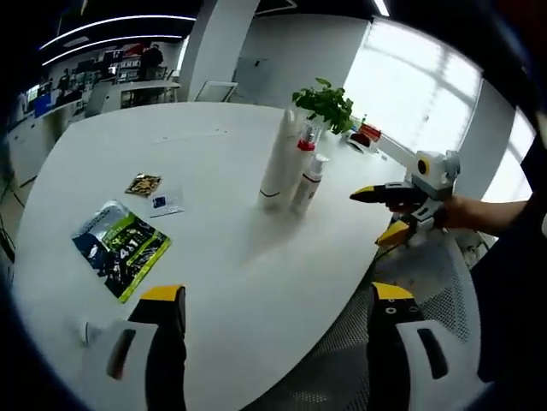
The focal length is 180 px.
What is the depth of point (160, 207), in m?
0.26
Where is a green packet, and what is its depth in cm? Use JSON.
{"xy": [132, 241], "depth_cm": 18.9}
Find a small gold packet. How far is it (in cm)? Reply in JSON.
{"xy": [143, 184], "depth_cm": 27.9}
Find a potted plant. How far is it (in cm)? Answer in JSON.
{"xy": [326, 103], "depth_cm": 84.3}
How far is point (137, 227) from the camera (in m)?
0.21
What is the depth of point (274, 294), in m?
0.21
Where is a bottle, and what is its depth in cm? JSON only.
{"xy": [310, 180], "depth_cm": 30.2}
